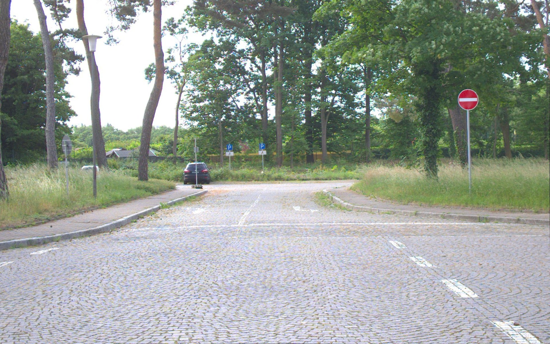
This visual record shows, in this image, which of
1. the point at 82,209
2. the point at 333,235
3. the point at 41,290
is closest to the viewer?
the point at 41,290

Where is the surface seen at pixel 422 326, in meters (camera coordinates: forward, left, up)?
(8.93, -1.35, -1.42)

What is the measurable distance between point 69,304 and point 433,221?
1493cm

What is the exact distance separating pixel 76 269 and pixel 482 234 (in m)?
9.43

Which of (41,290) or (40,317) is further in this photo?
(41,290)

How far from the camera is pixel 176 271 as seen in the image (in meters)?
13.4

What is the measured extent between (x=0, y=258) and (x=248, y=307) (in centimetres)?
742

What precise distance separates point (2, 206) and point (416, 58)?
570 inches

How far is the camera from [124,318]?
367 inches

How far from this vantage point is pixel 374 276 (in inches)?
494

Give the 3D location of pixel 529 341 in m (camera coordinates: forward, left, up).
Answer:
(8.14, -2.13, -1.43)

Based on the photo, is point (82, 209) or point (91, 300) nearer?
point (91, 300)

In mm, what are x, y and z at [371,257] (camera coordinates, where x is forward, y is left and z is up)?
(14996, -1496, -1353)

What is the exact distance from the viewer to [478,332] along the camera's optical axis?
8.61 metres

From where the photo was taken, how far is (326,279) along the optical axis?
12295mm

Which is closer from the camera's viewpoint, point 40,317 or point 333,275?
point 40,317

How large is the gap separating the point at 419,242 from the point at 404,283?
6.00 m

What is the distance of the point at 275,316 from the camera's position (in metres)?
9.39

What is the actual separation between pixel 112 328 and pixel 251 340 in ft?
4.84

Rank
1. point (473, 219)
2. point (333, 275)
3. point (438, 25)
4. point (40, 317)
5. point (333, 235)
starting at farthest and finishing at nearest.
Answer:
point (438, 25) > point (473, 219) > point (333, 235) > point (333, 275) > point (40, 317)

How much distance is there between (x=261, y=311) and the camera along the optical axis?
9.82 meters

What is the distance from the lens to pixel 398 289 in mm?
11197

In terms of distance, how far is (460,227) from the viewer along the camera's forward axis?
21.9 m
